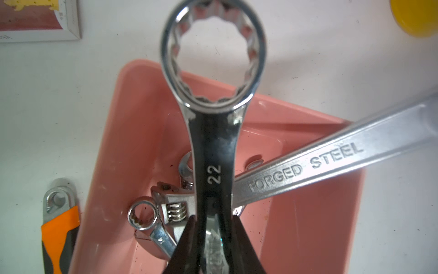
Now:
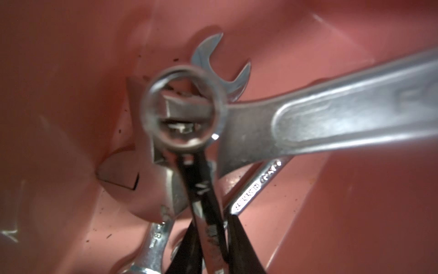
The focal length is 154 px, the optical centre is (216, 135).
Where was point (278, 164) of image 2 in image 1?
[238, 211]
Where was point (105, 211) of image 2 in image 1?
[138, 260]
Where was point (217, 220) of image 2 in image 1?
moved
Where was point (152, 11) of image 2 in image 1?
[160, 147]
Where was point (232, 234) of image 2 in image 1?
on the gripper
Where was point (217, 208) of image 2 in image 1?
moved
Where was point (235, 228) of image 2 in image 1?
on the gripper
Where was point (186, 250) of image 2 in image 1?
on the gripper
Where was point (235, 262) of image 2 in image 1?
on the gripper
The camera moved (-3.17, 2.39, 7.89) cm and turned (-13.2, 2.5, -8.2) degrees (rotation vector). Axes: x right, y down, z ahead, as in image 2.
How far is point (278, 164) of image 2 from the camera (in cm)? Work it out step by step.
Match in image 1: (238, 211)
Lens distortion: small
With the camera's turn undone = (238, 211) rotated by (13.2, -2.5, 8.2) degrees = (222, 172)
Parallax in x = 222 - 278 = -56 px
Pixels from centre = 222 - 216 = 6 px
Depth = (focal length × move right - pixels from centre × move ahead) / parallax = (154 × (-3.17) - 6 × 7.89) / (-56) = (-488.18 - 47.34) / (-56) = -535.52 / (-56) = 9.6 cm
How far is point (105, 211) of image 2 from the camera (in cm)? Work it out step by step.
Match in image 1: (138, 260)
Lens distortion: small, but non-square pixels can throw off triangulation
Depth ≈ 9.7 cm
